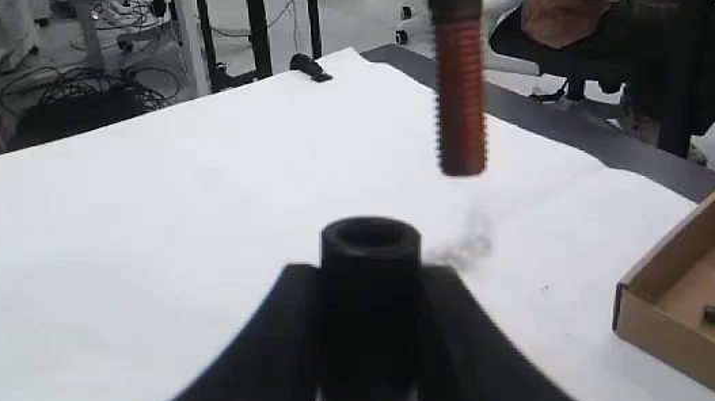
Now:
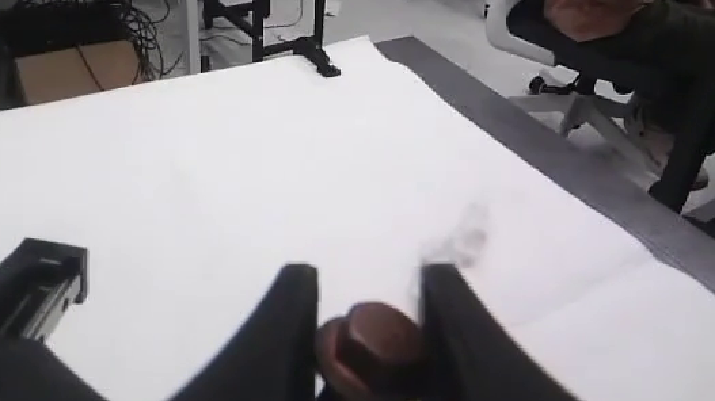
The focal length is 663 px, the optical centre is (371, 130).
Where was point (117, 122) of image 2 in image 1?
[149, 135]
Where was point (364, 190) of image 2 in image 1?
[360, 153]
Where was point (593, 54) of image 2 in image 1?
[574, 58]
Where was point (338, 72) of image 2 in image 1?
[330, 77]
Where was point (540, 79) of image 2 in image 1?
[534, 94]
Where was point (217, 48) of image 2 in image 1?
hidden
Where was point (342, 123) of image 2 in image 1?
[337, 111]
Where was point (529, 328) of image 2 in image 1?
[504, 223]
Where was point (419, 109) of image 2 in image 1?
[402, 92]
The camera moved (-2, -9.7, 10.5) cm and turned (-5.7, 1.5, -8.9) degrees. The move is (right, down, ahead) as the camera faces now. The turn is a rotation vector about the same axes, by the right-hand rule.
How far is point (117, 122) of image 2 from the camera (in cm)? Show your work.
In image 1: (149, 135)
Lens distortion: small
With the camera's turn undone = (149, 135) rotated by (5.7, -1.5, 8.9) degrees = (135, 32)
Disparity in y = 32 - 122 = -90 px
Pixels from centre = 32 - 130 = -98 px
Depth = (focal length · move down - pixels from centre · move ahead) / disparity = (663 · (-9.7) - (-98) · 10.5) / (-90) = (-6431.1 - (-1029)) / (-90) = -5402.1 / (-90) = 60.0 cm
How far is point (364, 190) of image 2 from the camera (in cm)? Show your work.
In image 1: (360, 153)
Lens distortion: small
With the camera's turn undone = (360, 153) rotated by (5.7, -1.5, 8.9) degrees = (344, 84)
Disparity in y = 84 - 190 = -106 px
Pixels from centre = 84 - 130 = -46 px
Depth = (focal length · move down - pixels from centre · move ahead) / disparity = (663 · (-9.7) - (-46) · 10.5) / (-106) = (-6431.1 - (-483)) / (-106) = -5948.1 / (-106) = 56.1 cm
